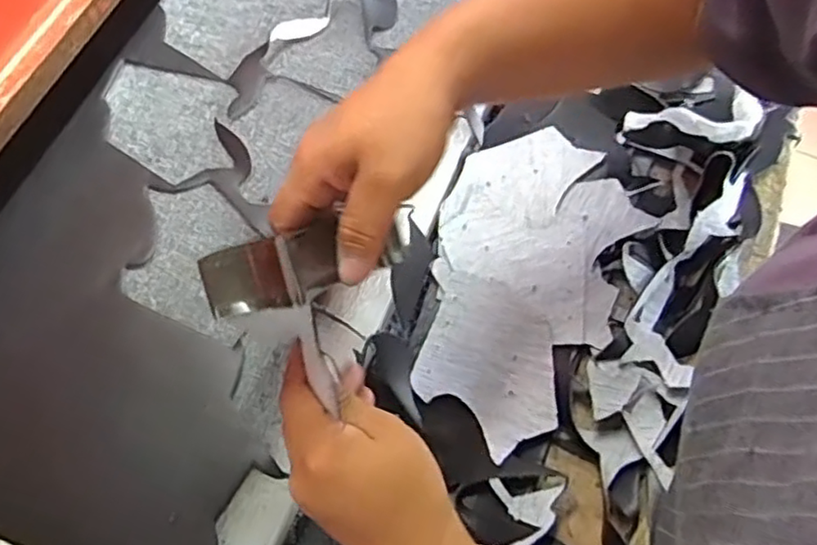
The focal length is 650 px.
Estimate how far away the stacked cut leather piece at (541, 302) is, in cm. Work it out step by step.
Opposite edges: (565, 137), (425, 402)
Real size: about 22.6 cm
Size in pixels = sqrt((565 - 425)^2 + (402 - 137)^2) = 300 px
Depth = focal length * real size / size in pixels = 650 * 22.6 / 300 = 49.0 cm
